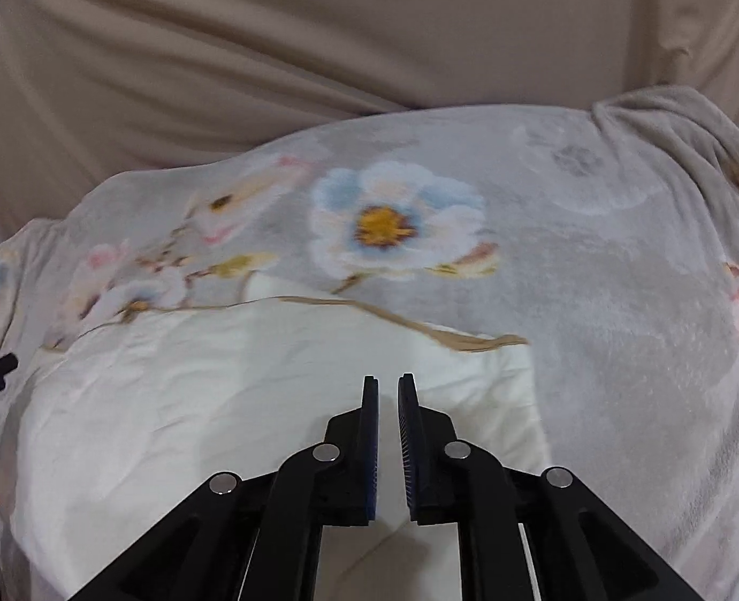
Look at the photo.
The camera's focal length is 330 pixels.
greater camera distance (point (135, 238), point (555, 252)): point (135, 238)
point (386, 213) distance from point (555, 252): 16.1 centimeters
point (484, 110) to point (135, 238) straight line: 53.9 centimeters
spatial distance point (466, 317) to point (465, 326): 0.8 centimeters
